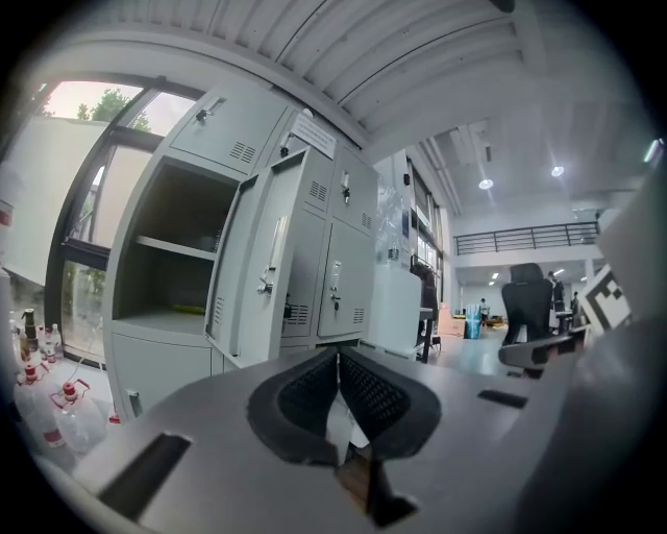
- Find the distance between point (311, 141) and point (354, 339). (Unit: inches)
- Best guess: 34.3 inches.
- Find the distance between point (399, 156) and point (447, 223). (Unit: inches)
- Best guess: 148.6 inches.
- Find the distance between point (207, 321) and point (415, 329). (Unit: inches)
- Best guess: 43.7 inches.
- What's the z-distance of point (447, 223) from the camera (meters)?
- It's about 4.715 meters away.
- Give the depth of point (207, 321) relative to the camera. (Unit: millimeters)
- It's roughly 308 millimeters from the lens.
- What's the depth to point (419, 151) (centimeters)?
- Looks like 319.7 centimeters.
